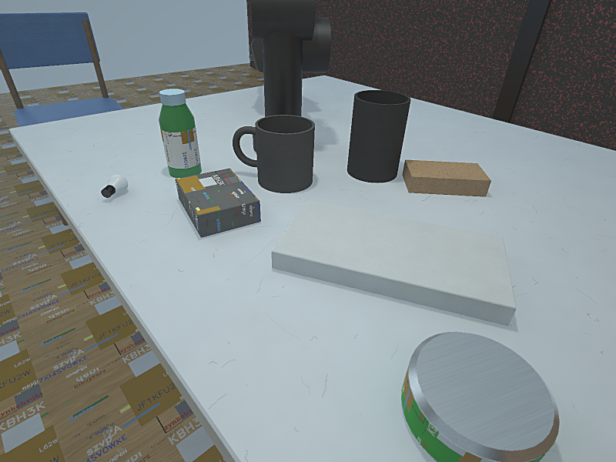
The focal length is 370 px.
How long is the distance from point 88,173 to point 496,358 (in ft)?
1.745

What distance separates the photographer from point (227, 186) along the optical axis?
1.412 feet

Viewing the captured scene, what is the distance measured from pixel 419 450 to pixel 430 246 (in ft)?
0.610

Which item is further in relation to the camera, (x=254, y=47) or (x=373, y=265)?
(x=254, y=47)

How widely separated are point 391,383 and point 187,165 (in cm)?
38.1

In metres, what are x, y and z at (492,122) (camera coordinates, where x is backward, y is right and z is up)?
(-0.760, 0.381, 0.225)

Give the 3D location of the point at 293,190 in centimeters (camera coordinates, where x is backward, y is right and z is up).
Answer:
(-48.1, -1.9, 5.3)

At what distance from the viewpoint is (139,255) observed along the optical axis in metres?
0.366

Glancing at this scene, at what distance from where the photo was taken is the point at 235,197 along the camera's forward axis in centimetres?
41.0

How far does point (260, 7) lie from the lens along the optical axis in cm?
45.8

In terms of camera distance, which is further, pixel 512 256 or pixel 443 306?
pixel 512 256

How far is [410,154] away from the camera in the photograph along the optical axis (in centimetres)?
60.3

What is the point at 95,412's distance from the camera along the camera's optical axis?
3.358 ft

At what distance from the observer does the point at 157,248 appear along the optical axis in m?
0.376

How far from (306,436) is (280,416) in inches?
0.79

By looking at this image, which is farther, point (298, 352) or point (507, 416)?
point (298, 352)

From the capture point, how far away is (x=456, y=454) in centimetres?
19.8
